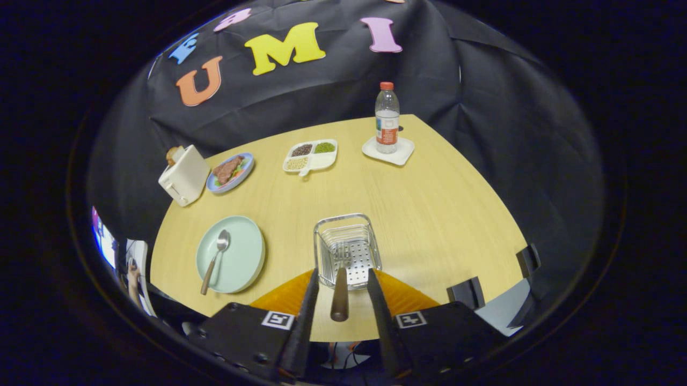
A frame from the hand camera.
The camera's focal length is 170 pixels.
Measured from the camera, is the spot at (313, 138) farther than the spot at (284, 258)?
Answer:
yes
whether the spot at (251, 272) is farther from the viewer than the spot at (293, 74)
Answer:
no
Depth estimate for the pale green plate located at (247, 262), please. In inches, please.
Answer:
approximately 11.0 inches
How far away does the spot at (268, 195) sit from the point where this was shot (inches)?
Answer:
approximately 16.7 inches
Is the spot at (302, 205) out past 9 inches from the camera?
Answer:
yes
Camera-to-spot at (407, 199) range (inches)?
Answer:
approximately 14.0 inches
